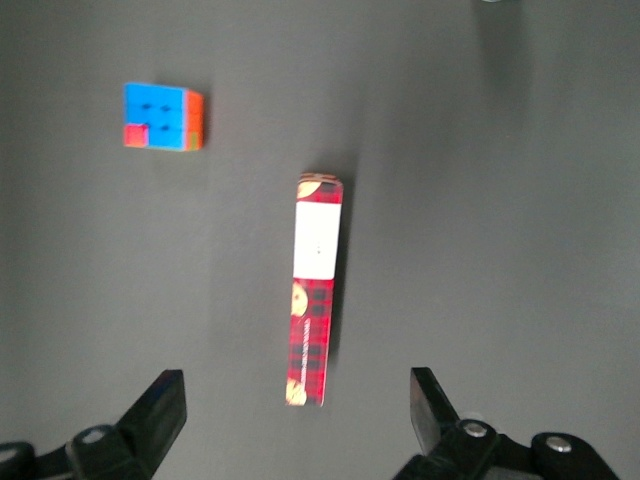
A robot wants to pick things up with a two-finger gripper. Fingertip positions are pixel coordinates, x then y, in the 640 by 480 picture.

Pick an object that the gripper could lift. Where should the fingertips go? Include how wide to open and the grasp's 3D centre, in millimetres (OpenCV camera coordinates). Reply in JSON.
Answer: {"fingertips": [[121, 110], [211, 127]], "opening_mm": 90, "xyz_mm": [-156, -127, 387]}

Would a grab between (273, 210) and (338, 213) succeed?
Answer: No

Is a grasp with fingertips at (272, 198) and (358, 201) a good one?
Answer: No

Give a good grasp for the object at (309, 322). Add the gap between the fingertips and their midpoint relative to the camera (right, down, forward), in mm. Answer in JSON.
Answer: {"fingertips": [[282, 290], [341, 293]], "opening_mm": 62, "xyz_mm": [-11, 50, 411]}

